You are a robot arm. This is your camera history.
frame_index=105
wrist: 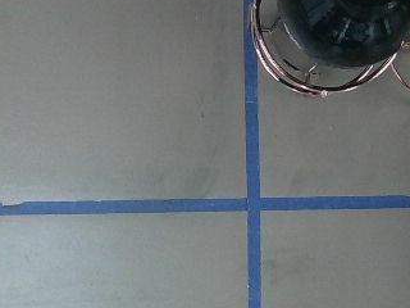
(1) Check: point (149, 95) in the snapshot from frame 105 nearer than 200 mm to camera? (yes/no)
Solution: No.
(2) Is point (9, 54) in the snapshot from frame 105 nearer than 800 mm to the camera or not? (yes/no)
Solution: Yes.
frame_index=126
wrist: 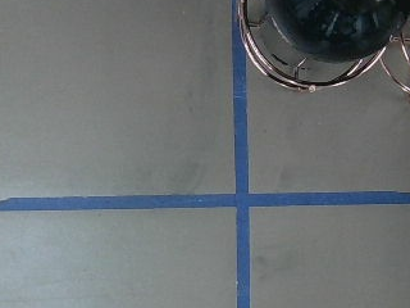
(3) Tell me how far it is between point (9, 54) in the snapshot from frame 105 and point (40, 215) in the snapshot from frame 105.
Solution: About 119 mm.
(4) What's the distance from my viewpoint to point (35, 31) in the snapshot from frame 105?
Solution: About 449 mm.
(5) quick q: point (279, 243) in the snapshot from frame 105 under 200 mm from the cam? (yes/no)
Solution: No.
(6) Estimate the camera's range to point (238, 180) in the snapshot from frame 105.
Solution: About 447 mm.
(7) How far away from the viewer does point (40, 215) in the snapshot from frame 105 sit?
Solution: About 459 mm.
